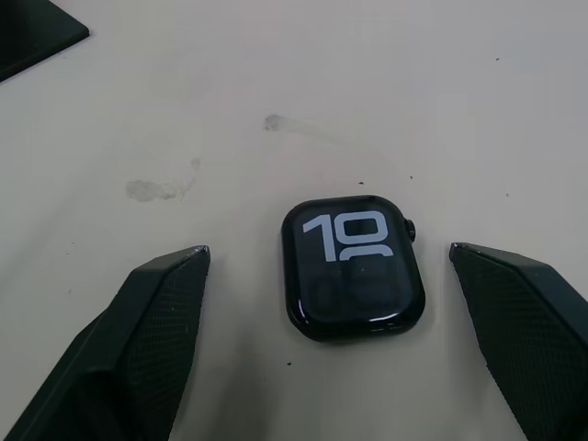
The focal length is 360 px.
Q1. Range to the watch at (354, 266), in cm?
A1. ~9.3 centimetres.

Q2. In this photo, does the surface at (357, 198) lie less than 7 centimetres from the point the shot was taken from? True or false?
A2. False.

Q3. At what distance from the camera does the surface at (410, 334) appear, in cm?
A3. ~9.1 centimetres.

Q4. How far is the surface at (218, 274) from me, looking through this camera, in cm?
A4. ~10.3 centimetres.

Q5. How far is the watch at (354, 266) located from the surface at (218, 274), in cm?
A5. ~3.8 centimetres.

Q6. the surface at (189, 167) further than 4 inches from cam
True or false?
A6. True.

